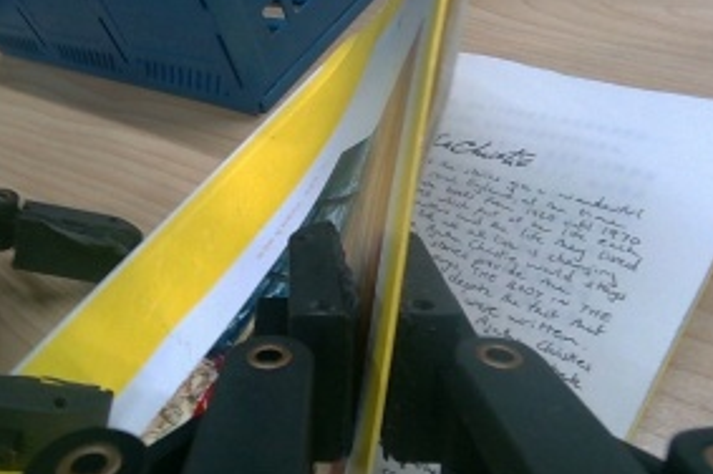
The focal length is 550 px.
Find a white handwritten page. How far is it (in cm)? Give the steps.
Position in the image: (588, 180)
Edge pixels: (435, 144), (706, 277)
Size in the image = √((706 − 435)² + (277 − 144)²) = 302 px
True size ≈ 8.9 cm
Depth = focal length × true size ÷ size in the image = 550 × 8.9 ÷ 302 = 16.2 cm
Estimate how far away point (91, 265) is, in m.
0.19
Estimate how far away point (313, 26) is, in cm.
24.3
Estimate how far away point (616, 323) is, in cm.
13.6
